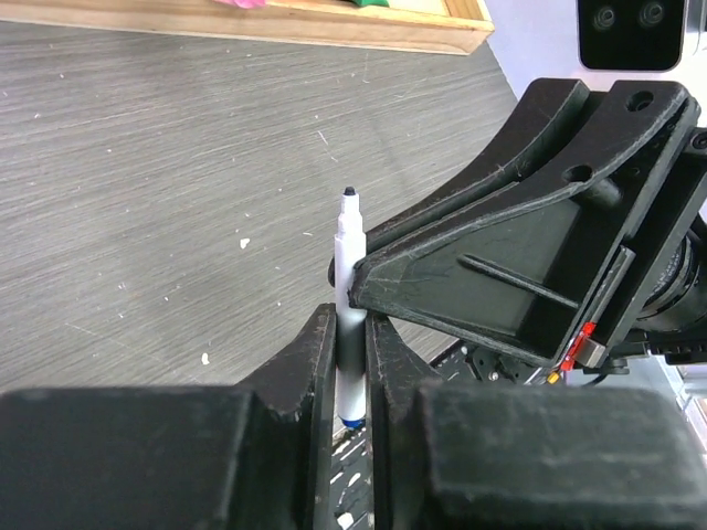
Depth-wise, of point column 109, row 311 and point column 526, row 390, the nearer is point column 526, row 390.
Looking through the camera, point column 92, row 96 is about 0.35 m away.
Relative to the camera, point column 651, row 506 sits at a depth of 0.03 m.
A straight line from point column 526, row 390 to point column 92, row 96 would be 0.42 m long.
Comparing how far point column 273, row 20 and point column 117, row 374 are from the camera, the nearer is point column 117, row 374.
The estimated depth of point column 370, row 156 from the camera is 0.49 m.
